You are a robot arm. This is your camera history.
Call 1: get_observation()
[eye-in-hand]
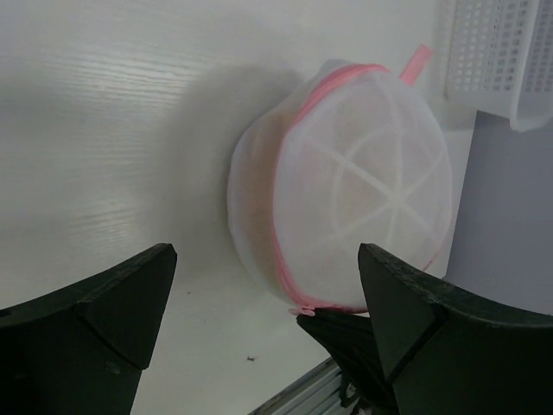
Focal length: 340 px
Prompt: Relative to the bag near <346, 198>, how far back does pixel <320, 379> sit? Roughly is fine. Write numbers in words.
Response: Nine inches.

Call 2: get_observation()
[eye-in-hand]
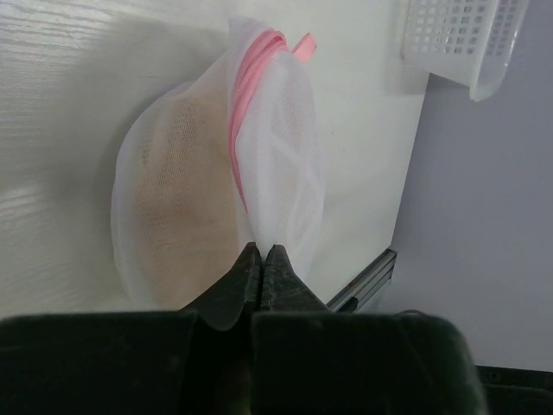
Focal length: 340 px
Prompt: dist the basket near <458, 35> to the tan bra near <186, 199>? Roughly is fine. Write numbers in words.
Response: Fifteen inches.

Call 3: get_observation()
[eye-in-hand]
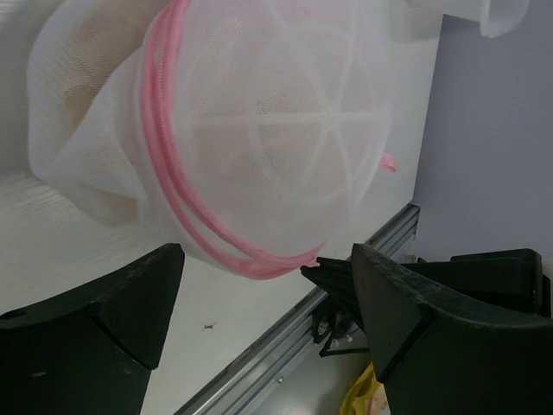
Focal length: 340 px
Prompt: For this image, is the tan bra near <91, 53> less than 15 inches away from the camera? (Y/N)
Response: Y.

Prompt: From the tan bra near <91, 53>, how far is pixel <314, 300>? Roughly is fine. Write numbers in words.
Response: Sixteen inches.

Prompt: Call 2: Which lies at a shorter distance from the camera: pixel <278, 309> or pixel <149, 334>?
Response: Pixel <149, 334>.

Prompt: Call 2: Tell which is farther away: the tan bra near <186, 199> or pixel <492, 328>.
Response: Pixel <492, 328>.

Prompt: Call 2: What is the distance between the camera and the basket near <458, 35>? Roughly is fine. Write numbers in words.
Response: Fifteen inches.

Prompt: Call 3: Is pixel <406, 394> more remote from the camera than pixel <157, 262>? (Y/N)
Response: N.

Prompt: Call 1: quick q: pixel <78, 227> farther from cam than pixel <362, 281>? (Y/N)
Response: Y.

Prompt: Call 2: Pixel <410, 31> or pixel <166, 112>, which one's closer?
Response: Pixel <166, 112>.

